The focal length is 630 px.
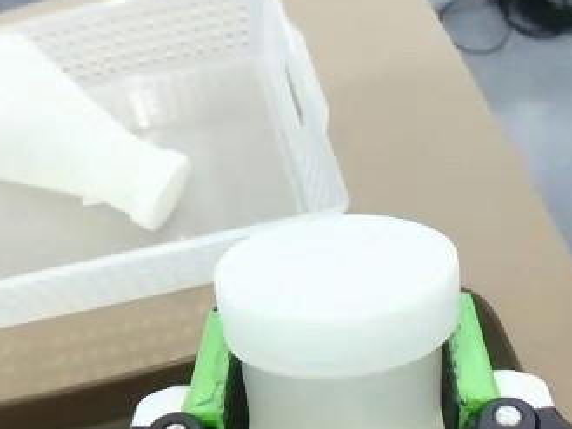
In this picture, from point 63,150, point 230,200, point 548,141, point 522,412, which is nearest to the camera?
point 522,412

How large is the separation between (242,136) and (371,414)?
0.349 metres

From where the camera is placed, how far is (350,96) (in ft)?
1.557

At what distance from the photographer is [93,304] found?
1.257 ft

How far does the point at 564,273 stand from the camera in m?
0.396

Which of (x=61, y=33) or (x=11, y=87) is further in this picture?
(x=61, y=33)

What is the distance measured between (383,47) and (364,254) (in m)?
0.398

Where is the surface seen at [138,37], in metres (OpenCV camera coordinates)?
(-0.111, -0.131, 0.450)

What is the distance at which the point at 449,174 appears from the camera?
43.8cm

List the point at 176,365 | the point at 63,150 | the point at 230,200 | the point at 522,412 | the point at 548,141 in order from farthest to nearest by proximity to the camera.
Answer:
1. the point at 548,141
2. the point at 230,200
3. the point at 63,150
4. the point at 176,365
5. the point at 522,412

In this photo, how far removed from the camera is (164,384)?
0.345 metres

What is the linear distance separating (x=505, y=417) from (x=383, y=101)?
390 mm

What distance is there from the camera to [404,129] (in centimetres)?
45.7

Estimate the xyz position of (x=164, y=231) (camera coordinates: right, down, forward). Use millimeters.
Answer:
(-82, 12, 418)

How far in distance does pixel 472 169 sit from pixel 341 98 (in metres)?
0.113

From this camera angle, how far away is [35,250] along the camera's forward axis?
412 millimetres

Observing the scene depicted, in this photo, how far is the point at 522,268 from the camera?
0.400 meters

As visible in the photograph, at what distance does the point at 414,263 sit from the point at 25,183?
34.1cm

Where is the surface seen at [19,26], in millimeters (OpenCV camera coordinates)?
(-194, -133, 415)

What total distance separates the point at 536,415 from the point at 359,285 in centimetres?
4.2

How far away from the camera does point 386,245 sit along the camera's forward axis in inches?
5.39

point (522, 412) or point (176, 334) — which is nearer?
point (522, 412)

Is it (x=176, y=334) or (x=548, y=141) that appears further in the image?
(x=548, y=141)
